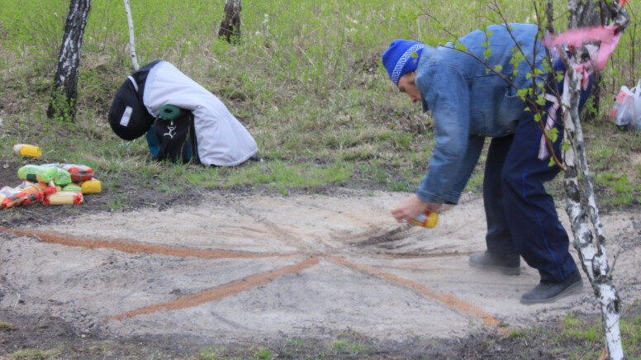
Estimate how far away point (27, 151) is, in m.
7.227
